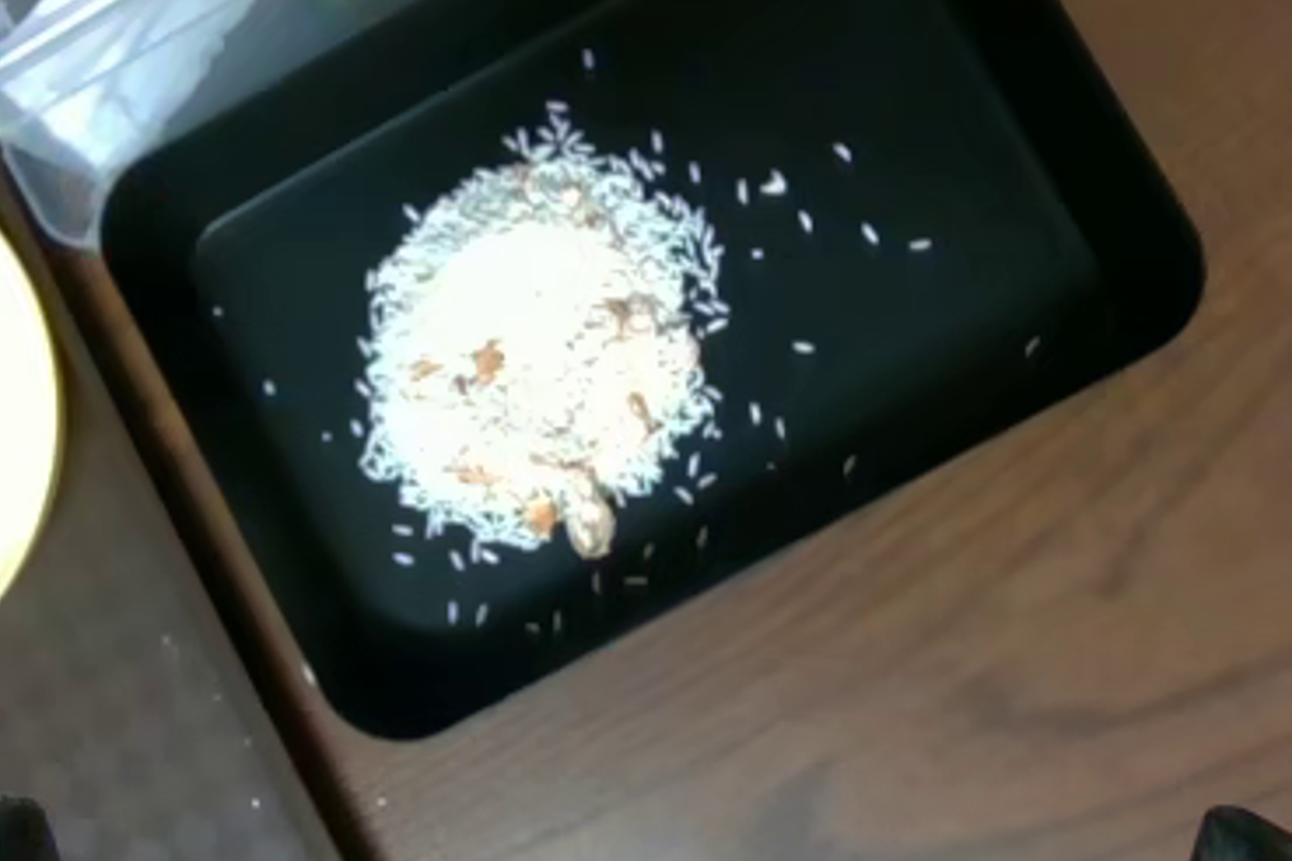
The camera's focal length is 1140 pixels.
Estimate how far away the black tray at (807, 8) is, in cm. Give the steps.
True size ≈ 27.8 cm
Edges: (218, 476), (1067, 22)
Apparent size = √((1067 - 218)² + (476 - 22)²) = 963 px
Depth = focal length · true size / apparent size = 1140 · 27.8 / 963 = 32.9 cm
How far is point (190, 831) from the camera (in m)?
0.355
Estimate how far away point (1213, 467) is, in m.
0.338
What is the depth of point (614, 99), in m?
0.355
